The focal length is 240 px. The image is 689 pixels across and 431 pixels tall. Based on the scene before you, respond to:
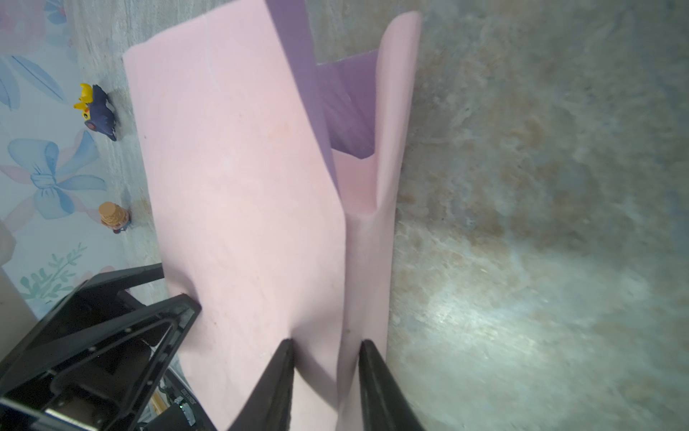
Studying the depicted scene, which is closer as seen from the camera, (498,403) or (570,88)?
(570,88)

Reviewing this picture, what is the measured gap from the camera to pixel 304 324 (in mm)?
85

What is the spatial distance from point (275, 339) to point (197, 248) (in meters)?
0.061

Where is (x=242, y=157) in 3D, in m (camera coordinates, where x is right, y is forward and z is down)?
(-0.028, 0.079, -0.018)

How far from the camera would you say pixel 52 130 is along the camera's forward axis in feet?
1.532

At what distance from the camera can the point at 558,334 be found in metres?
0.107

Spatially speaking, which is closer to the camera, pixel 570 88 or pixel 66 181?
pixel 570 88

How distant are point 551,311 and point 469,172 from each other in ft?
0.220

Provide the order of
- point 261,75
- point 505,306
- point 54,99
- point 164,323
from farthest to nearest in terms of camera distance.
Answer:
point 54,99 > point 164,323 > point 505,306 > point 261,75

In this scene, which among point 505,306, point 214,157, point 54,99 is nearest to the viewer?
point 214,157

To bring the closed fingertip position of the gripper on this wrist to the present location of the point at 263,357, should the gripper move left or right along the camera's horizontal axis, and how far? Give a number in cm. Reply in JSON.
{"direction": "left", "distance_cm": 2.8}

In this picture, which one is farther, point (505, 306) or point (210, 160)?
point (505, 306)

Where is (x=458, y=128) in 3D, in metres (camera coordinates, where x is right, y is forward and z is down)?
(0.062, 0.113, -0.038)

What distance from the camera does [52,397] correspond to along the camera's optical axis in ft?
0.382

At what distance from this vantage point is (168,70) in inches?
3.63

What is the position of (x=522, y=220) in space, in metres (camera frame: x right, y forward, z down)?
(0.086, 0.106, 0.002)

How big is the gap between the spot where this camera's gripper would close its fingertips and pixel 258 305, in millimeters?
32

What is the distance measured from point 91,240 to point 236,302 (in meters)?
0.632

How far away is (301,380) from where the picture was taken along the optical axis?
0.090 m

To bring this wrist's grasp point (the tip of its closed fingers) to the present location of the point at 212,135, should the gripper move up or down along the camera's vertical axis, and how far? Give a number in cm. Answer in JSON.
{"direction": "up", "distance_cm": 7.7}

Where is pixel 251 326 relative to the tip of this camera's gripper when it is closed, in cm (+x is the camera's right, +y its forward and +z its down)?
(-3.4, 1.7, -0.3)

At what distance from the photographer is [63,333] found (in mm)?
147

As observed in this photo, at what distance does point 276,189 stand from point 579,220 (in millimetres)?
118

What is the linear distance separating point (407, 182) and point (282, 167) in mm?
83

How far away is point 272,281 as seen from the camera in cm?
9.1

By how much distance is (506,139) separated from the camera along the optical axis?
103mm

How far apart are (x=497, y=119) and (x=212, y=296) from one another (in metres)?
0.158
